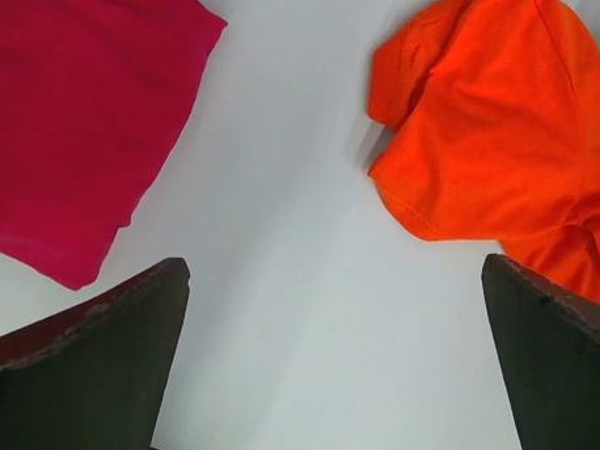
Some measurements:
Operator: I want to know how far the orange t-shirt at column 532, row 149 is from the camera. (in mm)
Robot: I'd estimate 345 mm.
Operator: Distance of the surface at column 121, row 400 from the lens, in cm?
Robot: That's 10.8 cm.
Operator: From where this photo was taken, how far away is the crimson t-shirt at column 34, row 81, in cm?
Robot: I'd say 29.5 cm.
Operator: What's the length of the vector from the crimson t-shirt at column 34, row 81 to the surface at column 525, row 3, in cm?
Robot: roughly 31.2 cm
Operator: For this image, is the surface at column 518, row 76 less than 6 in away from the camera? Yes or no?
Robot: No.
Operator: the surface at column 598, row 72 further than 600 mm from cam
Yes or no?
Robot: No.
